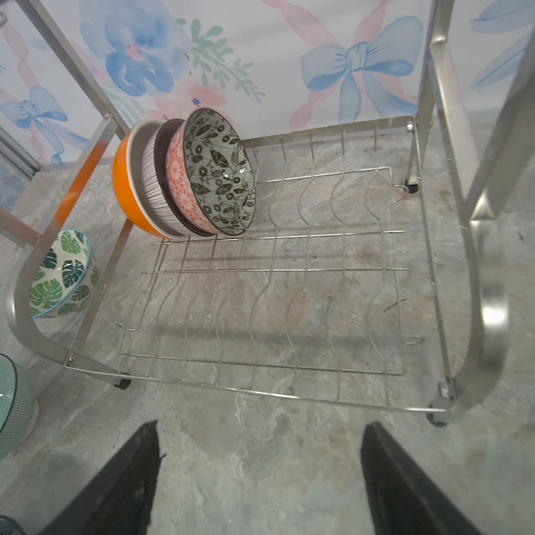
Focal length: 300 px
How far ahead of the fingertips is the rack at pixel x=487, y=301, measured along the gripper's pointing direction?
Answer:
5.3cm
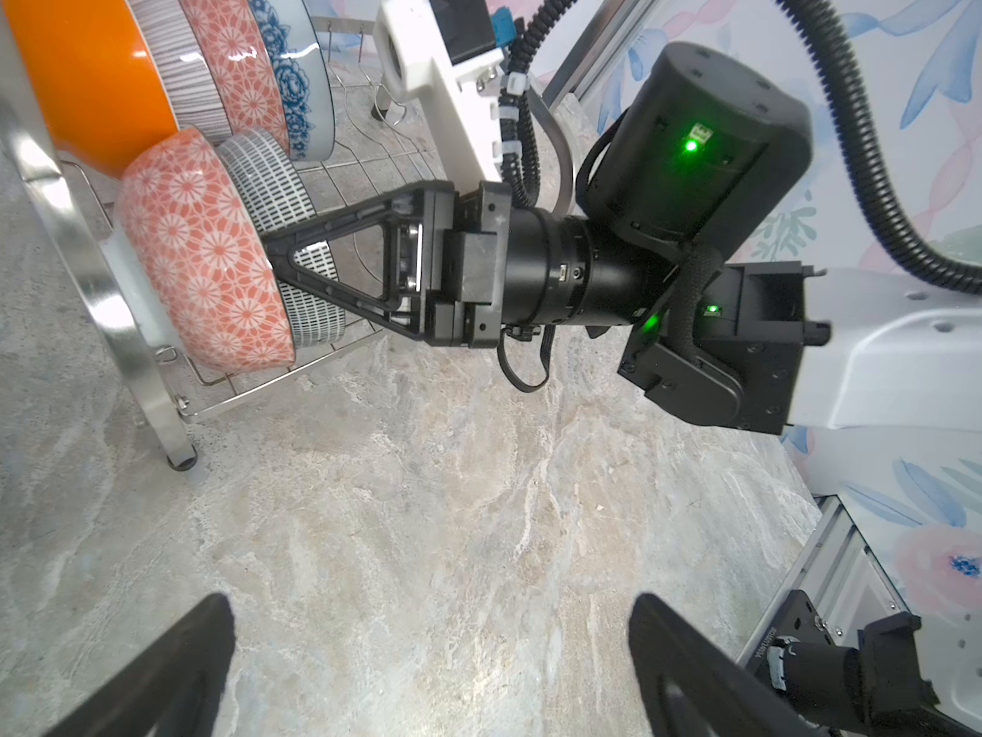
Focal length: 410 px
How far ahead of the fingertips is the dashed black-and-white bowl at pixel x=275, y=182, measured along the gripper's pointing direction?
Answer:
14.2cm
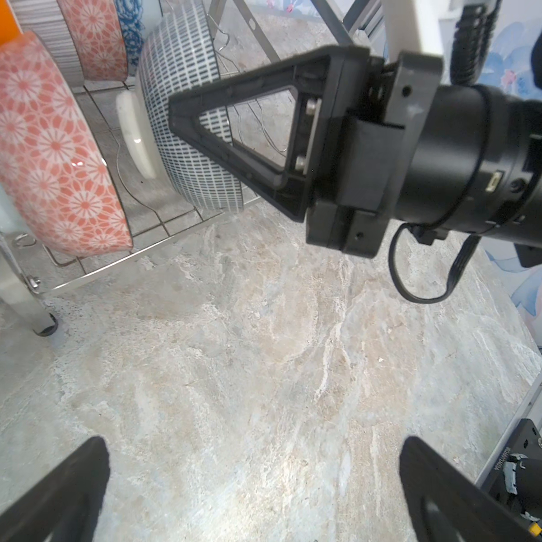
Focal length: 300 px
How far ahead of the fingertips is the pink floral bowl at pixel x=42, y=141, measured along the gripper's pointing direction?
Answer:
8.6cm
